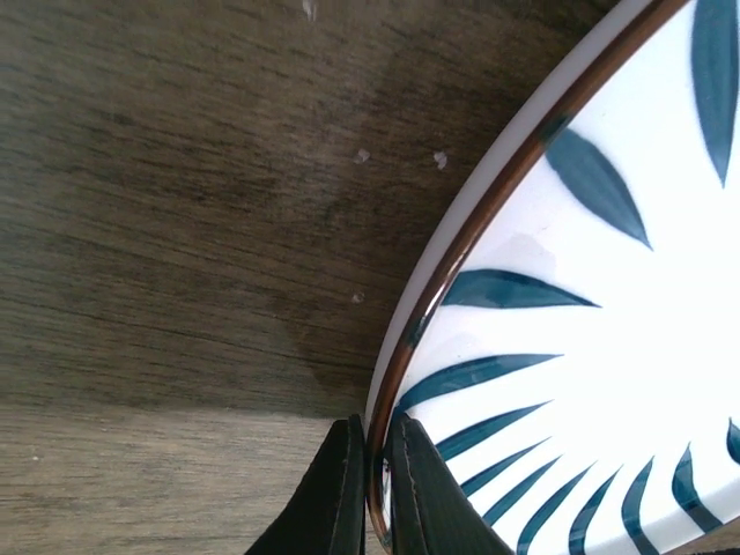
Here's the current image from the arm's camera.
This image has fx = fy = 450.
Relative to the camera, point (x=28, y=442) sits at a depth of 8 centimeters.
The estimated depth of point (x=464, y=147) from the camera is 8 centimeters.
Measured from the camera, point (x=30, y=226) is 6 centimeters away.
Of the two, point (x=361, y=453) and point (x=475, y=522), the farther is point (x=361, y=453).
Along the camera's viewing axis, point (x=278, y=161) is 7 centimeters out.
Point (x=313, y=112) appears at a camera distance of 7 centimeters.
